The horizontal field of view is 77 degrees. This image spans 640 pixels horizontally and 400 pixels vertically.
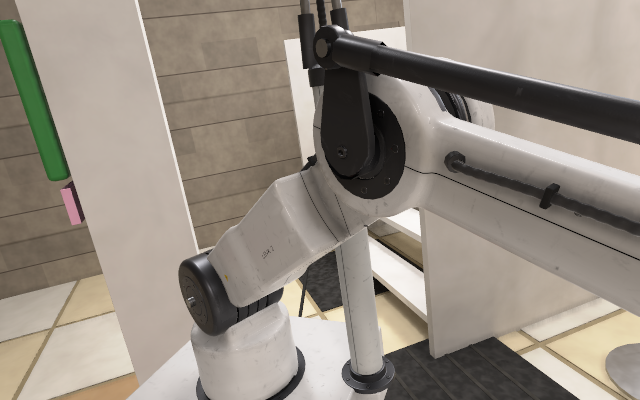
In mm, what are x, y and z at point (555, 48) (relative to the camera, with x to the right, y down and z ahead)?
(1173, -755, 2012)

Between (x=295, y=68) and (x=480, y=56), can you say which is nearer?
(x=480, y=56)

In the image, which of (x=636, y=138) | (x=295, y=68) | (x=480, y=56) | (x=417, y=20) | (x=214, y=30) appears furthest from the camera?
(x=214, y=30)

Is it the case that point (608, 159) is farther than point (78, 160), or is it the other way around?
point (608, 159)

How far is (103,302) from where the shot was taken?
3486 millimetres

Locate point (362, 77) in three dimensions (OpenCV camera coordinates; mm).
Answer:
(27, -77, 252)

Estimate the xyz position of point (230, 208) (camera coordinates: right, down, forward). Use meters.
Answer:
(-0.978, 0.093, 4.413)

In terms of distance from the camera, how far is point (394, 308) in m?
2.769

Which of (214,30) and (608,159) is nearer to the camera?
(608,159)

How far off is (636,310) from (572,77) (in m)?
2.319

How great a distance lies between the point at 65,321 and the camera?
10.682 feet

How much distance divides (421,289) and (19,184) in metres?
3.669

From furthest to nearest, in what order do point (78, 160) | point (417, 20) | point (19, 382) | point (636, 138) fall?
1. point (19, 382)
2. point (417, 20)
3. point (78, 160)
4. point (636, 138)

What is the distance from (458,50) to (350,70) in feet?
5.896

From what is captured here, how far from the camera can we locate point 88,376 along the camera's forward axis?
8.294ft

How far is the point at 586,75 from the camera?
6.946 ft

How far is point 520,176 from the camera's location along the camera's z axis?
22.0cm

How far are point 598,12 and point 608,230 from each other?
8.036 feet

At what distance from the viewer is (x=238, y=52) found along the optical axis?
408.6cm

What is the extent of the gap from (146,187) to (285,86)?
118.14 inches

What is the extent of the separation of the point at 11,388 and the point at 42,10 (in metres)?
2.381

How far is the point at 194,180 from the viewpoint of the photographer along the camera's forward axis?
4.221 m

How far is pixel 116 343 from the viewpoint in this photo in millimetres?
2842
